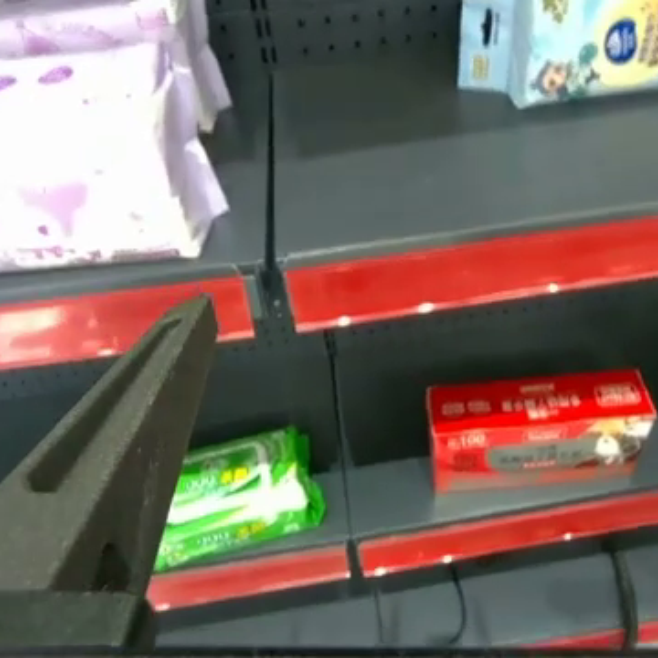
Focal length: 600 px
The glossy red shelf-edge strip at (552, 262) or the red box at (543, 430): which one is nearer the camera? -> glossy red shelf-edge strip
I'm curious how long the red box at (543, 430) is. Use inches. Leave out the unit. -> 9.5
